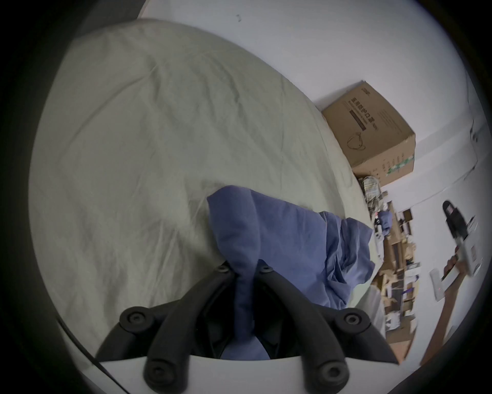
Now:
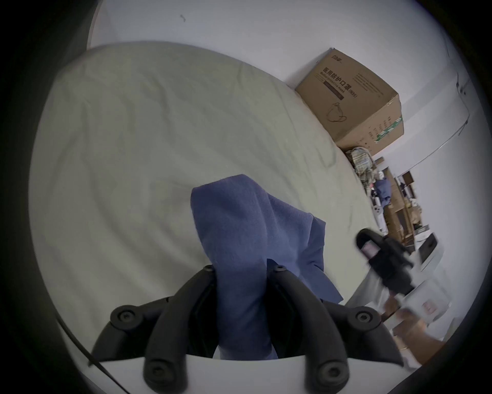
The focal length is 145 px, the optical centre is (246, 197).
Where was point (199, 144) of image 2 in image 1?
[265, 135]
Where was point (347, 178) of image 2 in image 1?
[359, 202]
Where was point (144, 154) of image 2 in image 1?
[221, 124]
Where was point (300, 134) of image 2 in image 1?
[329, 153]
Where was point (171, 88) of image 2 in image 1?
[235, 78]
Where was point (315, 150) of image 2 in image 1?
[339, 170]
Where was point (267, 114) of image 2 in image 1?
[307, 128]
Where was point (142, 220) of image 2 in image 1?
[220, 184]
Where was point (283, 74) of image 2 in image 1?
[314, 95]
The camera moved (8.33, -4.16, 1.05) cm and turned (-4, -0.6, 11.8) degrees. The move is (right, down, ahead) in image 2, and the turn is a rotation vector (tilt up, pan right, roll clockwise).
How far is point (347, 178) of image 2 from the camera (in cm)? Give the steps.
Match in image 1: (359, 202)
Lens distortion: too large to triangulate
Estimated depth ≈ 51.5 cm
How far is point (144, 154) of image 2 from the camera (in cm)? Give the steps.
Match in image 1: (221, 124)
Lens distortion: too large to triangulate
Estimated depth ≈ 15.5 cm
